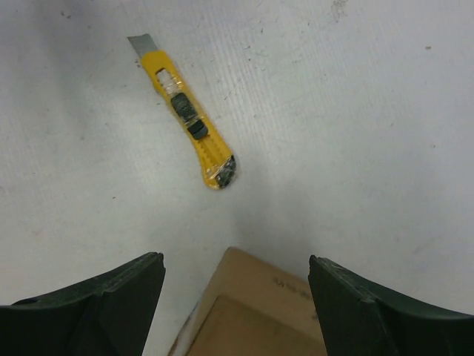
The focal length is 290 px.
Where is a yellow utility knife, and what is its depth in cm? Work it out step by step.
Pixel: (215, 153)
Opposite edges: (146, 34), (227, 185)
Apparent span = √((227 − 146)² + (185 − 34)²) = 171 px
Physical span ≈ 14.5 cm
Depth = focal length × physical span / apparent span = 290 × 14.5 / 171 = 24.6 cm
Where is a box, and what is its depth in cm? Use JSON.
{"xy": [254, 311], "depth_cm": 16.3}
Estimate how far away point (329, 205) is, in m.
0.247
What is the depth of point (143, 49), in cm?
24.5
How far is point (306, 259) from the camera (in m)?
0.250
